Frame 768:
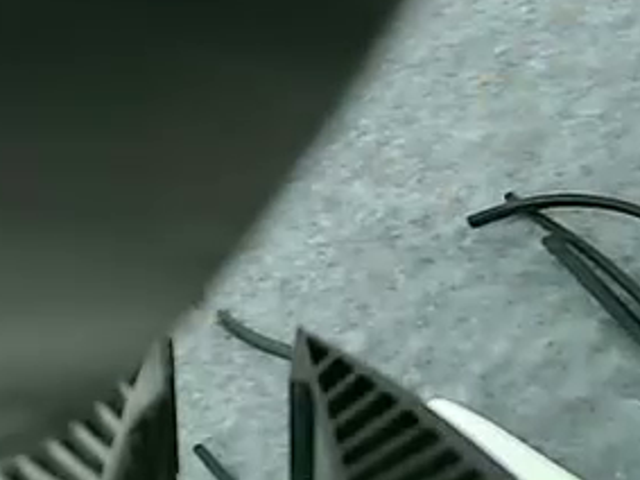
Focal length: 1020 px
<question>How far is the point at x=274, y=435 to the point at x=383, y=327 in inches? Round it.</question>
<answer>approx. 2 in</answer>
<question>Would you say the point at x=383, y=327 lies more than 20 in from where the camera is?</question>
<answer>no</answer>
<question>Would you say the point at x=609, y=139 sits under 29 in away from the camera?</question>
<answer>yes</answer>
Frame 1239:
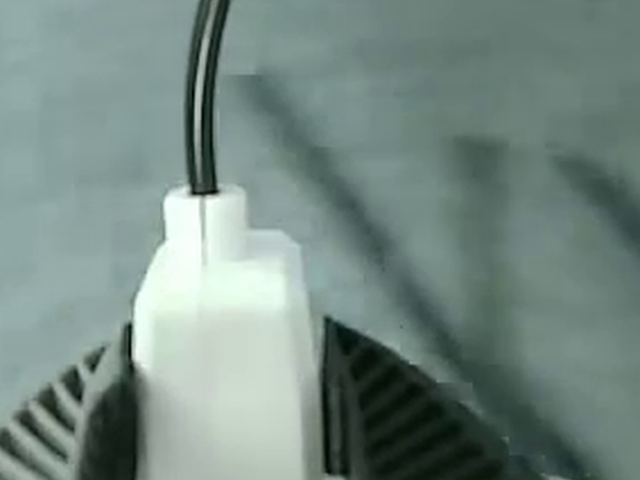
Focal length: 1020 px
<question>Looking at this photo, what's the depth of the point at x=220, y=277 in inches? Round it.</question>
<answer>approx. 5 in</answer>
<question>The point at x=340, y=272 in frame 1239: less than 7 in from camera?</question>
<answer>no</answer>
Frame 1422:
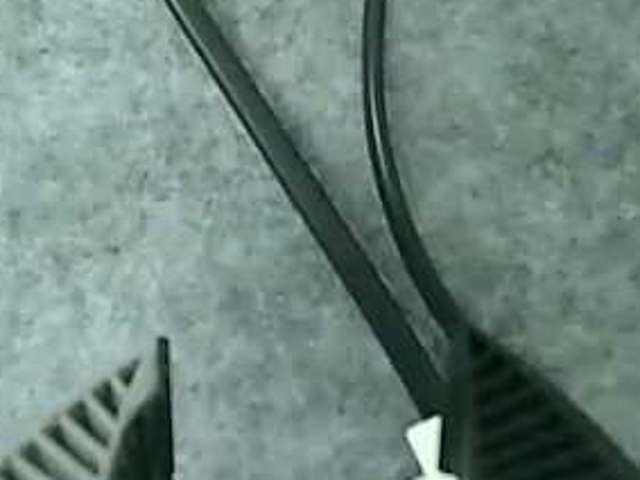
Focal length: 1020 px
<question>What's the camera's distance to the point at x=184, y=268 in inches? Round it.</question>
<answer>approx. 7 in</answer>
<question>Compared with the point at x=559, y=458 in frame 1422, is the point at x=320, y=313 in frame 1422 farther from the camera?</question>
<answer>yes</answer>
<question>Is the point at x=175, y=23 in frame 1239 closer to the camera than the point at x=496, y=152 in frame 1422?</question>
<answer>no</answer>
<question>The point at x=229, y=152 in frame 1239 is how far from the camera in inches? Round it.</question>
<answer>approx. 11 in</answer>
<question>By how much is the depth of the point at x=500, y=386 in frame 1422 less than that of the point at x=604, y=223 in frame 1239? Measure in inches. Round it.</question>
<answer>6 in</answer>
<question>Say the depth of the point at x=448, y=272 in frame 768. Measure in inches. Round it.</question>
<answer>approx. 13 in</answer>
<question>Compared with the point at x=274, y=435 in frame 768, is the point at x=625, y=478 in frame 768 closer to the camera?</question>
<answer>yes</answer>
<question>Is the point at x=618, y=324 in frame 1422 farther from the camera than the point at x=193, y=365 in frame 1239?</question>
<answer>yes</answer>
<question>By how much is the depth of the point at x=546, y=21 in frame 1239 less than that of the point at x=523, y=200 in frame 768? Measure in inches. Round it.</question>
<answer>2 in</answer>
